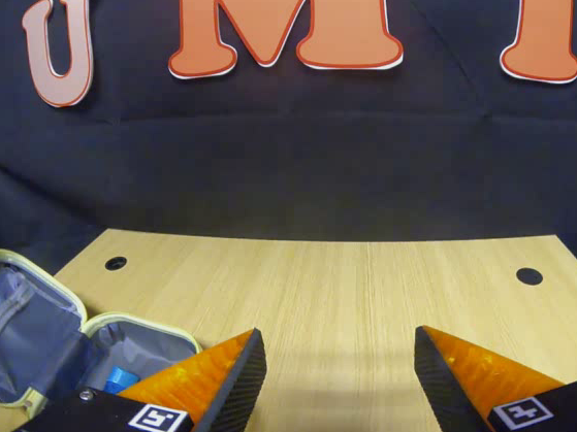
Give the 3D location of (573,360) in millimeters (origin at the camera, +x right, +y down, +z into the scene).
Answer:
(387, 249, 291)

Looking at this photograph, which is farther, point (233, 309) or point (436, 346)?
point (233, 309)

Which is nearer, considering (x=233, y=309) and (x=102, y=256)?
(x=233, y=309)

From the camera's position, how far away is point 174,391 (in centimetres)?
9.7

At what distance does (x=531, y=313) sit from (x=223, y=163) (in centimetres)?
58.0

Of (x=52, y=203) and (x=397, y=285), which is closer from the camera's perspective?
(x=397, y=285)

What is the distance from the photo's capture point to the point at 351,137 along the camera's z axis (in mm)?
477

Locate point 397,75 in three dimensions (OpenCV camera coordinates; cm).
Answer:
(14.6, -21.8, 39.9)

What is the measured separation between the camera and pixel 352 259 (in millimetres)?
587

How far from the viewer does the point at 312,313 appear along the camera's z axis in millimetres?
484

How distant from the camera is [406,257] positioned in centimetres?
57.3

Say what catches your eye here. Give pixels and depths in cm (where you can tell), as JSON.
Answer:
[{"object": "table", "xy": [369, 306], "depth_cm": 48.1}, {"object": "blue skin care product", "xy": [120, 378], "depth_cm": 34.8}, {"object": "suitcase", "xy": [12, 328]}]

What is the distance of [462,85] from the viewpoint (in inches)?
15.20

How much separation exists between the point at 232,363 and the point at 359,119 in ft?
1.386

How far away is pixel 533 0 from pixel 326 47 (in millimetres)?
328

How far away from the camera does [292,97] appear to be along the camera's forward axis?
45.0 centimetres

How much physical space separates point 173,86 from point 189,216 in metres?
0.291

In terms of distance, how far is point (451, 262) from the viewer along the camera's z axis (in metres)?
0.541
